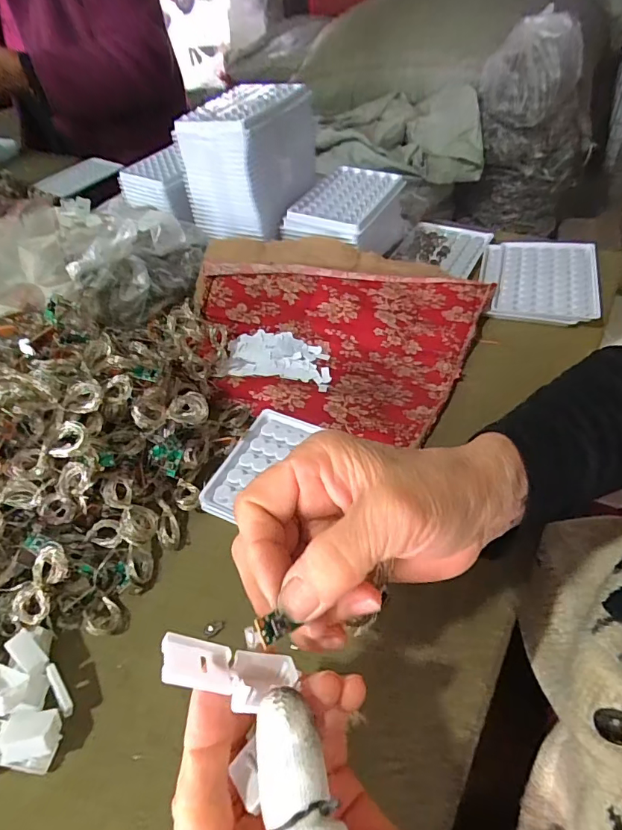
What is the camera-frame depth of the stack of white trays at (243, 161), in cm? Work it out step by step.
Edges: (243, 84), (243, 237)
Real size parallel to the image plane ≈ 16.8 cm
Size in pixels = 237 - 84 = 153 px
Focal length ≈ 460 px
Depth = focal length × real size / size in pixels = 460 × 16.8 / 153 = 50.5 cm
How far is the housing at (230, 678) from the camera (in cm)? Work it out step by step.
Edges: (161, 652), (299, 681)
Real size parallel to the image plane ≈ 5.3 cm
Size in pixels = √((299 - 161)² + (681 - 652)²) = 141 px
Depth = focal length × real size / size in pixels = 460 × 5.3 / 141 = 17.3 cm
